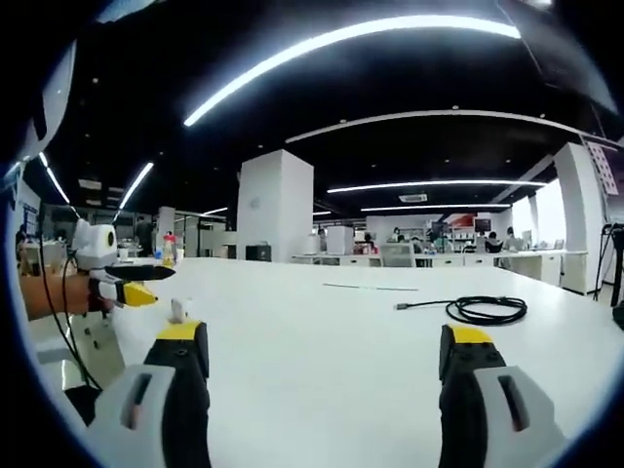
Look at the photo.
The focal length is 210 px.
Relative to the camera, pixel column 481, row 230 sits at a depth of 4.54 m.
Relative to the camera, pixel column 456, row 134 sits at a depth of 2.75 m.
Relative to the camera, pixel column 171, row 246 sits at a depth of 0.87 m.
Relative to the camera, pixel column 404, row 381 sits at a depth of 0.14 m.
